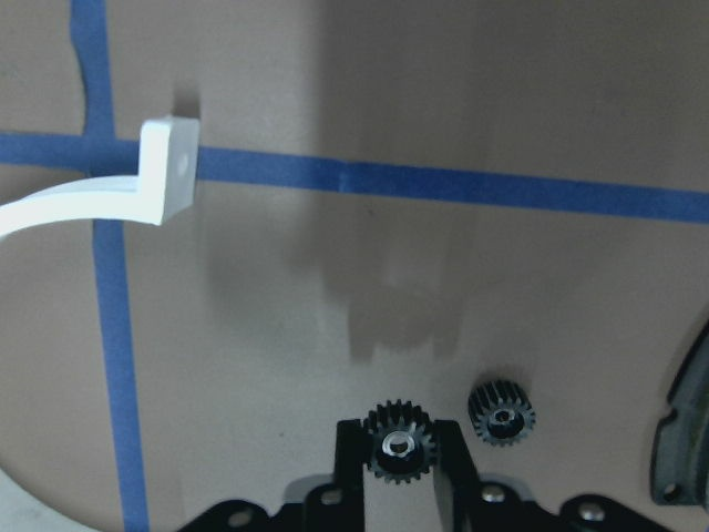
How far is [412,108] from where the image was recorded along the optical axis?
0.148 m

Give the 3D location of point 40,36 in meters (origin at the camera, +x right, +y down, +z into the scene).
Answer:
(-0.086, -0.063, 0.139)

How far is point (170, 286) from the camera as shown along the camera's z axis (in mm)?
168

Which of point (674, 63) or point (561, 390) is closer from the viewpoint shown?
point (674, 63)

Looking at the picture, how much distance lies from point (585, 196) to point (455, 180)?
41 mm

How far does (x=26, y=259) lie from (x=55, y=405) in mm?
57

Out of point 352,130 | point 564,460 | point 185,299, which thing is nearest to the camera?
point 352,130

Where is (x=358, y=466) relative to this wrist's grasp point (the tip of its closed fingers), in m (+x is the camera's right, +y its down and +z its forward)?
(-0.012, -0.009, -0.033)

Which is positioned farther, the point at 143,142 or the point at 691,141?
the point at 691,141

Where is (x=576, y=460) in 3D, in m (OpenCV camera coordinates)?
(0.086, 0.076, 0.202)

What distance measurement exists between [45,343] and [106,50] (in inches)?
3.95

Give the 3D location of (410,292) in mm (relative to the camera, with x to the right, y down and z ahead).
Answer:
(18, 8, 171)

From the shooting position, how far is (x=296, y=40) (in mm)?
141

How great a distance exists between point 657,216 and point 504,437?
0.294 ft

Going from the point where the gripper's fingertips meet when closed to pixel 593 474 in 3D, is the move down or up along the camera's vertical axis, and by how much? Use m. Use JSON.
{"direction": "down", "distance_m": 0.025}

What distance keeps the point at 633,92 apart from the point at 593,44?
1.9cm

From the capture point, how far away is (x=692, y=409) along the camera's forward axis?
0.186m

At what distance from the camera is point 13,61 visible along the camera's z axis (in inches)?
5.55

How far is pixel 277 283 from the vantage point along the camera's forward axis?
0.554 feet

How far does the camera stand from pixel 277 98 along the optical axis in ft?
0.480

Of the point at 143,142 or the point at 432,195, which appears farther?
the point at 432,195

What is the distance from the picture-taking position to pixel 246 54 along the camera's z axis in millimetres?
142

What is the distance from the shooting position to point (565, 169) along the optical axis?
15.6cm

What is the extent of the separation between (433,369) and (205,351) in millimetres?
81

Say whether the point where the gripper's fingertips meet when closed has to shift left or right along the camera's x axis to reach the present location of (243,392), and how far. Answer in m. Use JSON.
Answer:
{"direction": "left", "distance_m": 0.054}

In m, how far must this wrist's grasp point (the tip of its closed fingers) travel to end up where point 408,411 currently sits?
0.021

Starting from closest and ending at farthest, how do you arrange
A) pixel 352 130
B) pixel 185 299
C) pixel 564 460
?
pixel 352 130
pixel 185 299
pixel 564 460
